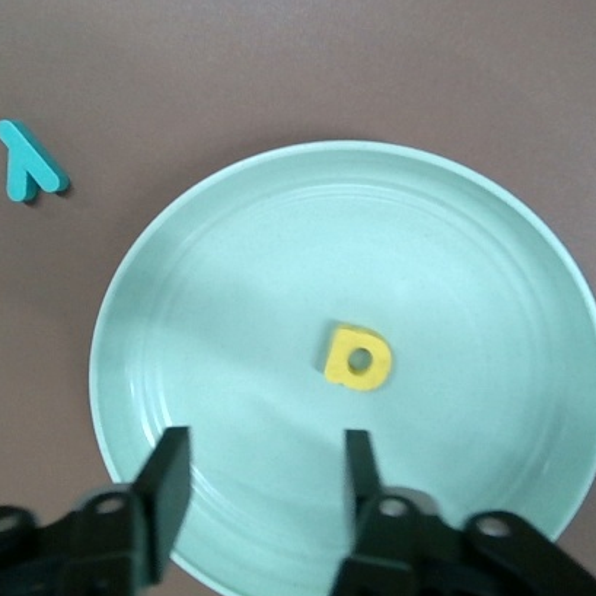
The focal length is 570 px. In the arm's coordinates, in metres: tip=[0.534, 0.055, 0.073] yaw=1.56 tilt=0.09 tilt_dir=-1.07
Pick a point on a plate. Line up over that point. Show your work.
Plate: pixel (311, 239)
Where the gripper would land: (293, 372)
Offset right in the image ~ 0.008 m
Offset up in the image ~ 0.056 m
Image right, in the arm's axes = (cos(yaw), sin(yaw)) = (cos(1.56), sin(1.56)) = (0.011, 1.000)
Image up, in the arm's axes = (-sin(yaw), cos(yaw)) = (-1.000, 0.011)
Move = offset right * image right + offset up * image up = 0.008 * (0.011, 1.000) + 0.056 * (-1.000, 0.011) = (-0.056, 0.009) m
Goal = tip + move = (0.534, 0.055) + (-0.056, 0.009) = (0.478, 0.064) m
Distance to move = sqrt((-0.056)**2 + 0.009**2) = 0.057 m
Lined up before the move (within 0.02 m)? 0.057 >= 0.02, so no
